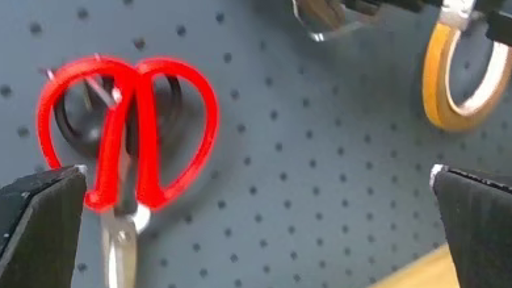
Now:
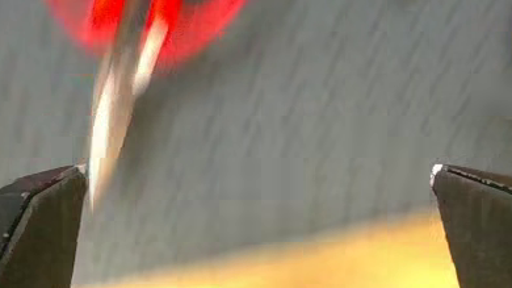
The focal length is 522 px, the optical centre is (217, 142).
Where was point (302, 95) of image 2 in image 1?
[266, 198]
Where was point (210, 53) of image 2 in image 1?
[186, 186]
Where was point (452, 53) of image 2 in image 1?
[375, 135]
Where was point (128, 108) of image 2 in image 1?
[131, 249]
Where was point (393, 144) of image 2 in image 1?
[349, 215]
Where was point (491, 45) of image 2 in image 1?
[404, 121]
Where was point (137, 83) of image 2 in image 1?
[136, 229]
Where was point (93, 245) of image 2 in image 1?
out of view
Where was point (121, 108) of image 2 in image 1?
[126, 250]
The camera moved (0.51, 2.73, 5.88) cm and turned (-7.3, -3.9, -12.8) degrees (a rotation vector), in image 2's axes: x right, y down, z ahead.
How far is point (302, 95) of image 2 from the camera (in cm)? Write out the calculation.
Match in image 1: (266, 198)
Lens distortion: small
With the camera's turn undone = (266, 198) rotated by (7.3, 3.9, 12.8) degrees = (295, 145)
Parallax in y = 145 - 95 = 50 px
Pixels from centre = 145 - 142 = 3 px
Depth = (focal length × move down - pixels from centre × move ahead) / parallax = (522 × 2.73 - 3 × 5.88) / 50 = (1425.06 - 17.64) / 50 = 1407.42 / 50 = 28.1 cm
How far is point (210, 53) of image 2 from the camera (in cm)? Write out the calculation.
Match in image 1: (186, 186)
Lens distortion: small
With the camera's turn undone = (186, 186) rotated by (7.3, 3.9, 12.8) degrees = (220, 116)
Parallax in y = 116 - 53 = 63 px
Pixels from centre = 116 - 142 = -26 px
Depth = (focal length × move down - pixels from centre × move ahead) / parallax = (522 × 2.73 - (-26) × 5.88) / 63 = (1425.06 - (-152.88)) / 63 = 1577.94 / 63 = 25.0 cm
